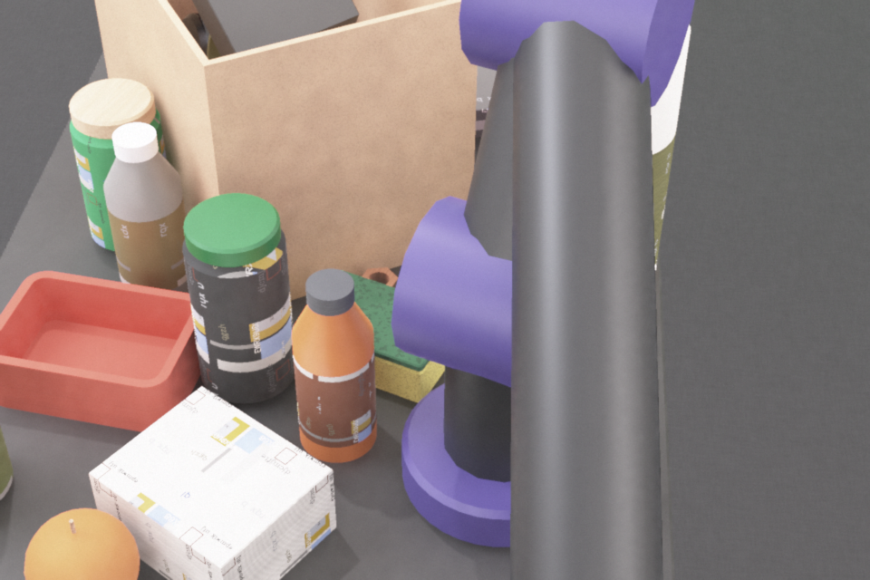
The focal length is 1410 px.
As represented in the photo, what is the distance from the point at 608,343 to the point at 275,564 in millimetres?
283

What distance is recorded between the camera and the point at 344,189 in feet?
3.34

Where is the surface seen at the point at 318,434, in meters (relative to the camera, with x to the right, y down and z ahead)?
(-0.077, 0.095, 0.925)

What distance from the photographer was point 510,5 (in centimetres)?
75.5

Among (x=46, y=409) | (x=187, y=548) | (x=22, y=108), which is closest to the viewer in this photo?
(x=187, y=548)

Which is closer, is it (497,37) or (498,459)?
(497,37)

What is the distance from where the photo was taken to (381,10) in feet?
3.69

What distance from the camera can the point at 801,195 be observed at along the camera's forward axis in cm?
238.0

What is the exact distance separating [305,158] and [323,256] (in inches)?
3.68

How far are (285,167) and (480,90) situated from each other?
29.5 centimetres

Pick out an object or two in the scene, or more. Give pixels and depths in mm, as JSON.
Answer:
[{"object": "jar", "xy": [239, 296], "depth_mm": 907}, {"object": "tray", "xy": [100, 343], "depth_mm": 1020}]

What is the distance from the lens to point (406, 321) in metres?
0.81

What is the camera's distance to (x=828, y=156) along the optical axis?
2.46 meters

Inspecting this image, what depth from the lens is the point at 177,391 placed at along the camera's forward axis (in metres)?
0.96

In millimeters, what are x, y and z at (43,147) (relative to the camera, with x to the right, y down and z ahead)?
(-687, -251, 2470)

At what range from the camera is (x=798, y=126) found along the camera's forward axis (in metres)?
2.53

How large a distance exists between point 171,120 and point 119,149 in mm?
72

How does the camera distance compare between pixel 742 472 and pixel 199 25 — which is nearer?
pixel 199 25
